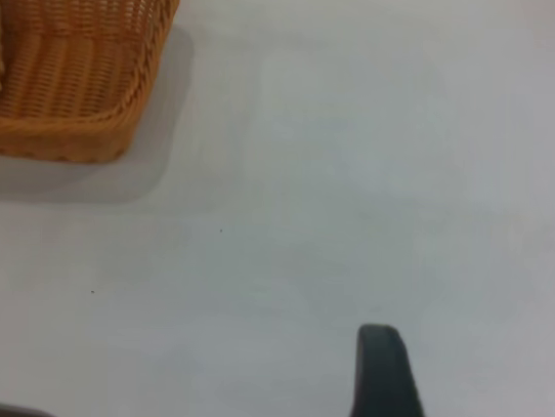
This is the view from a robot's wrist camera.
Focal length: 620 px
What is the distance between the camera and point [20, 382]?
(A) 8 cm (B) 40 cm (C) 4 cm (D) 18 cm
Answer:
B
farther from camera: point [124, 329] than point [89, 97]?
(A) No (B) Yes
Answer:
A
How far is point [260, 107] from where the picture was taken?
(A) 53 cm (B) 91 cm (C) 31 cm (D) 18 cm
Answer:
A
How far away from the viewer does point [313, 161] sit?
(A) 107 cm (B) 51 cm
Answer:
B
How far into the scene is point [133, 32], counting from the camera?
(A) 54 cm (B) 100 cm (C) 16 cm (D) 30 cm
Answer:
A
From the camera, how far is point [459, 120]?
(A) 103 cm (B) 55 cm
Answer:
B
